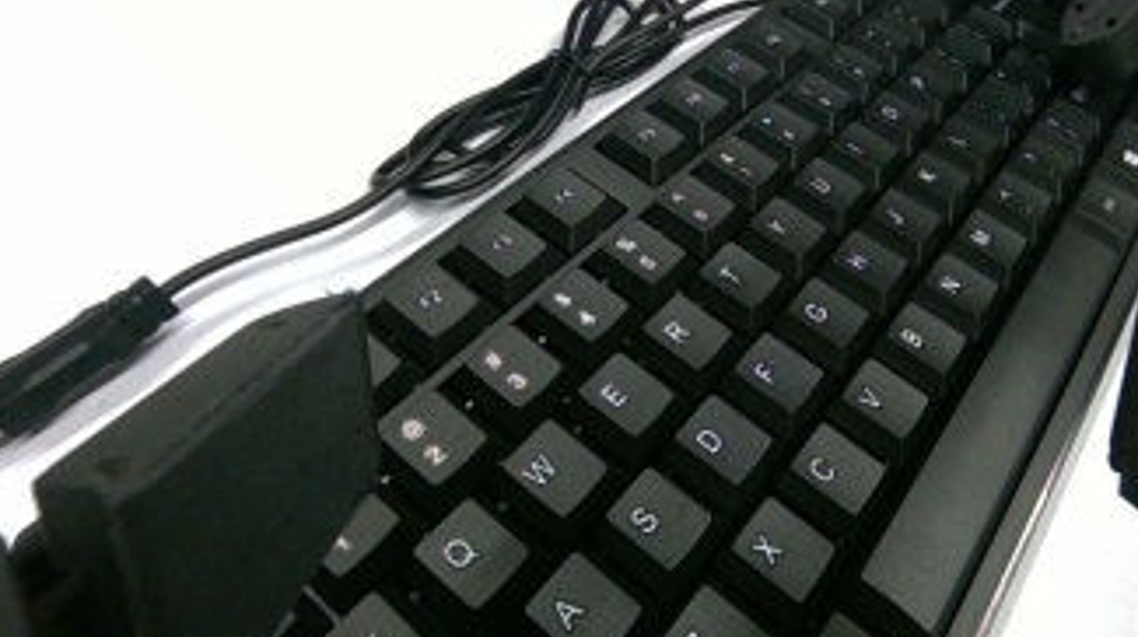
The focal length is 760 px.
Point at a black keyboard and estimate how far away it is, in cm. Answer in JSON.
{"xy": [740, 351], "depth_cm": 15.6}
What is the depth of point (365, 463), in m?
0.087
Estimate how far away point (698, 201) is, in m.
0.173
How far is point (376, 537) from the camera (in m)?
0.119
